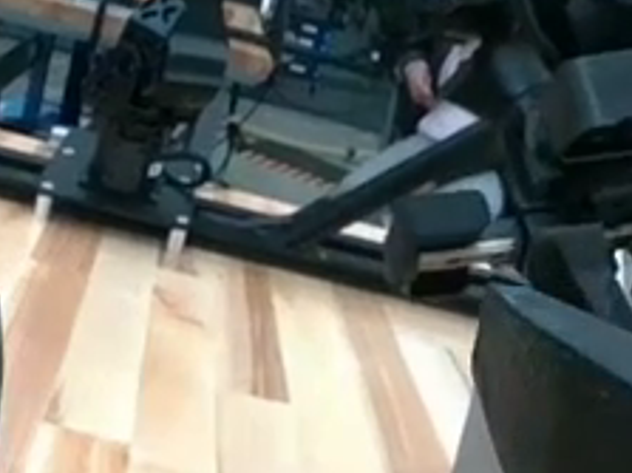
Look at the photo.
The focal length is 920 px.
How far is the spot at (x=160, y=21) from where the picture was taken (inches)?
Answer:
26.2in from the camera.
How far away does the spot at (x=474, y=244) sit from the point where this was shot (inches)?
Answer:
It's 17.0in away.
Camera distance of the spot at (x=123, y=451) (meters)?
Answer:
Depth: 0.452m.
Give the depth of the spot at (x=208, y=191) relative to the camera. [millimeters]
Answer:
Around 850mm.
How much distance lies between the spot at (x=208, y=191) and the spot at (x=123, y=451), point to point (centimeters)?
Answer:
~42.5cm
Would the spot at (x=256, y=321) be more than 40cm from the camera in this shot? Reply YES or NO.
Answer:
YES.
